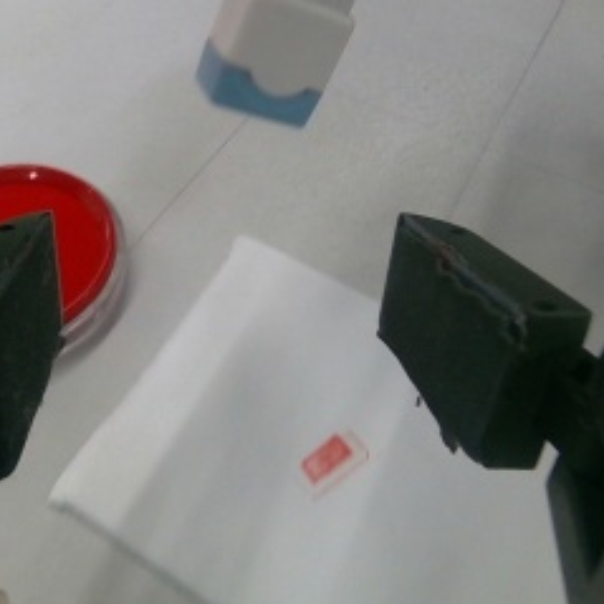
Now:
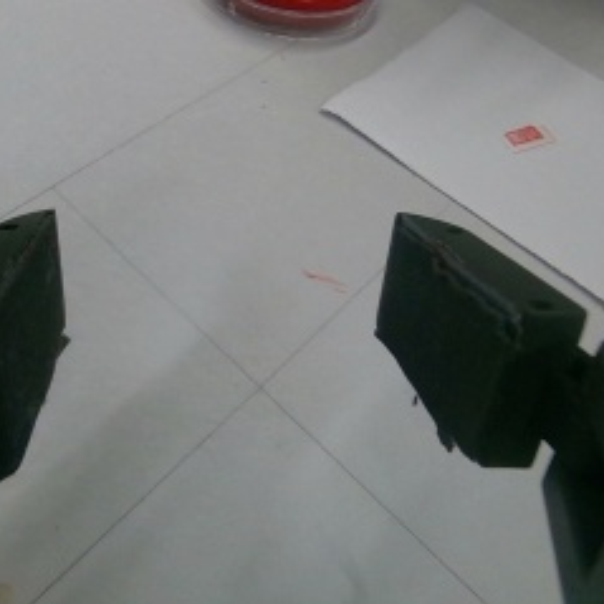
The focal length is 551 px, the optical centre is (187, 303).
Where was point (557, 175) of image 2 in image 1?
[373, 517]
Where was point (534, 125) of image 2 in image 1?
[338, 428]
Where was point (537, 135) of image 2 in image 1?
[342, 446]
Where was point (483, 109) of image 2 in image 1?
[271, 420]
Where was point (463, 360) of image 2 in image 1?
on the gripper
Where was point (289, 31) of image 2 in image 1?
hidden
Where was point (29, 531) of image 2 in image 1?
out of view
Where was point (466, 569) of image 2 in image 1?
out of view
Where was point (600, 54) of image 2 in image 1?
hidden
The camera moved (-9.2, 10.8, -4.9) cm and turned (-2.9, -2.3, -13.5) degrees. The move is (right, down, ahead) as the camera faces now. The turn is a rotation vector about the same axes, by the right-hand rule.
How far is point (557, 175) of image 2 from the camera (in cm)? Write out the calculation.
In image 1: (373, 517)
Lens distortion: small
Corrected for the turn = (373, 517) rotated by (2.9, 2.3, 13.5) degrees = (342, 528)
Shift in y = 528 - 175 = 353 px
Pixels from centre = 528 - 303 = 225 px
Depth = (focal length * move down - pixels from centre * move ahead) / shift = (551 * 10.8 - 225 * (-4.9)) / 353 = (5950.8 - (-1102.5)) / 353 = 7053.3 / 353 = 20.0 cm
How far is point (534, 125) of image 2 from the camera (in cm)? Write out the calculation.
In image 1: (338, 428)
Lens distortion: small
Corrected for the turn = (338, 428) rotated by (2.9, 2.3, 13.5) degrees = (330, 435)
Shift in y = 435 - 125 = 310 px
Pixels from centre = 435 - 303 = 132 px
Depth = (focal length * move down - pixels from centre * move ahead) / shift = (551 * 10.8 - 132 * (-4.9)) / 310 = (5950.8 - (-646.8)) / 310 = 6597.6 / 310 = 21.3 cm
